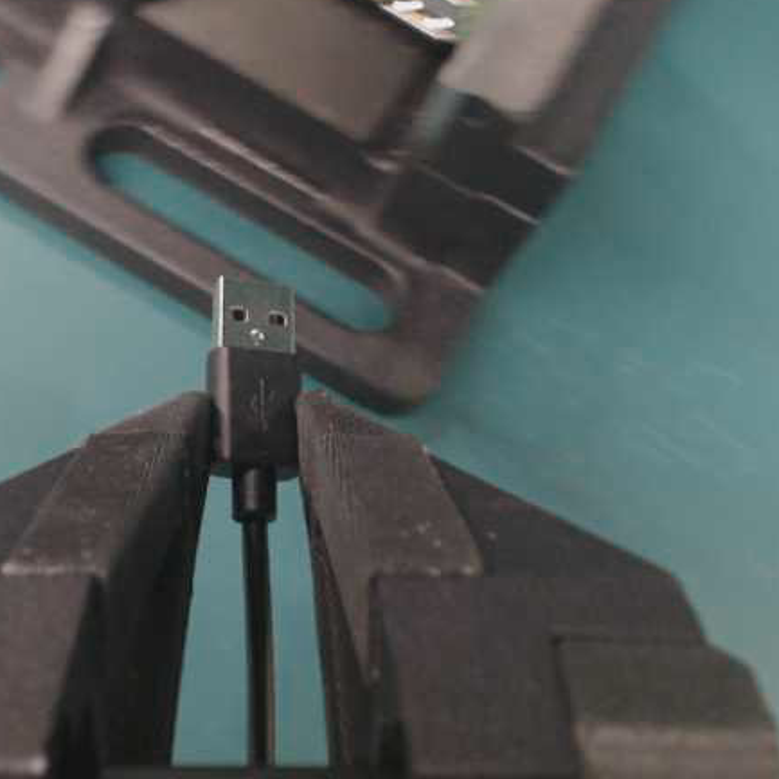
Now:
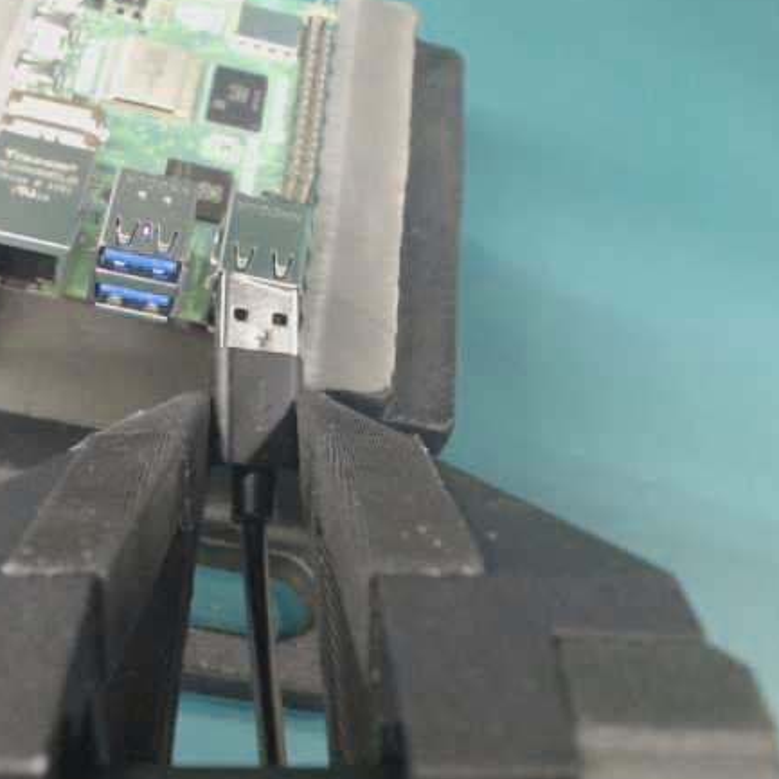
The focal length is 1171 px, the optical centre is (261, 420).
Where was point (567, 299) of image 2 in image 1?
[745, 113]
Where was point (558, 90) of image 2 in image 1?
out of view
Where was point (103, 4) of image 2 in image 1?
out of view
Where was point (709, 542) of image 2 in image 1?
out of view
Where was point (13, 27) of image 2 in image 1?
out of view
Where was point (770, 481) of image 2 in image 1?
out of view
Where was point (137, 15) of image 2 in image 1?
out of view
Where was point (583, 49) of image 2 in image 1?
out of view
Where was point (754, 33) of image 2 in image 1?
out of view
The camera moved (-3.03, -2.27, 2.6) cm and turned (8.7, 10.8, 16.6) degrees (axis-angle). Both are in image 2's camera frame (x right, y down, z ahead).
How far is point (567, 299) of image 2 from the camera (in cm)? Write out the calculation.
In image 1: (745, 113)
Lens distortion: small
With the camera's turn undone = (745, 113) rotated by (-8.7, -10.8, -16.6) degrees = (421, 222)
Shift in x = 421 - 567 = -146 px
Pixels from centre = 421 - 261 = 160 px
Depth = (focal length * move right - pixels from centre * move ahead) / shift = (1171 * (-3.03) - 160 * 2.6) / (-146) = (-3548.13 - 416) / (-146) = -3964.13 / (-146) = 27.2 cm
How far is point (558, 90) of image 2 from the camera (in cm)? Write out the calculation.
In image 1: out of view, so can't triangulate
Estimated depth: about 30.7 cm
